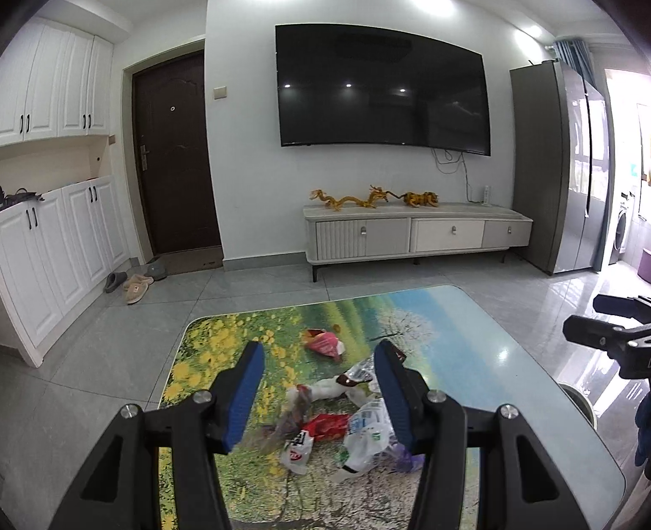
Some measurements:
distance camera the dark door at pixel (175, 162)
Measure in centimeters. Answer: 198.2
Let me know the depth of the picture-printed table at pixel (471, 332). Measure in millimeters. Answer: 392
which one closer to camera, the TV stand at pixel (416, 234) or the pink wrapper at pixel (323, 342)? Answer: pink wrapper
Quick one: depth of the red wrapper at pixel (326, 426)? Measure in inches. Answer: 9.6
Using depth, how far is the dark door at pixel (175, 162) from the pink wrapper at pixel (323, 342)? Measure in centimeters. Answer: 237.3
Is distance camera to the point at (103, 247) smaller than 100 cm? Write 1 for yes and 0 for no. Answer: 0
